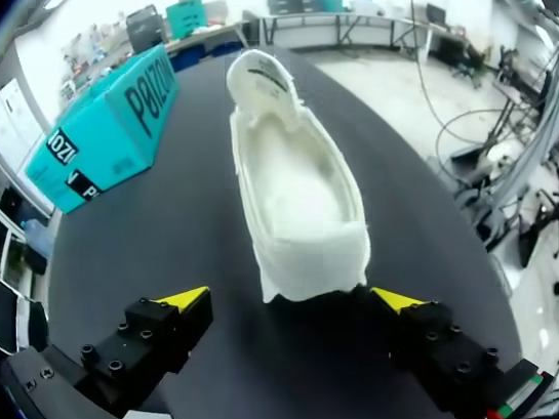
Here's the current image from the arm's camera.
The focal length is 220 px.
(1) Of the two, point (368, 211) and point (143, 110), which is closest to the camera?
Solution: I'd say point (368, 211).
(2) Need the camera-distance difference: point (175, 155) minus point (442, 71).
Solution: -190.1 centimetres, approximately.
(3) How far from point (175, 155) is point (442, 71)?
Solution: Roughly 403.5 centimetres.
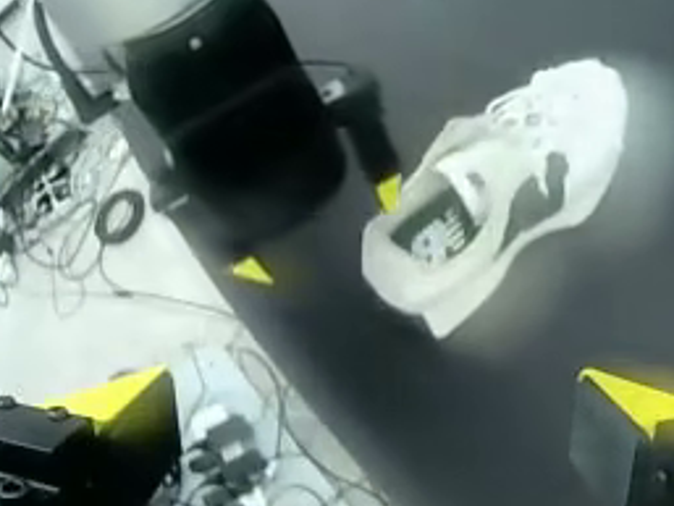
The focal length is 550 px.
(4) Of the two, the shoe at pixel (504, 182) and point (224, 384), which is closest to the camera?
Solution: I'd say the shoe at pixel (504, 182).
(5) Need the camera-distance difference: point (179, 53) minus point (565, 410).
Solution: -18.5 centimetres, approximately.
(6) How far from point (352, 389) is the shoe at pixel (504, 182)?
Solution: Roughly 20.7 centimetres.
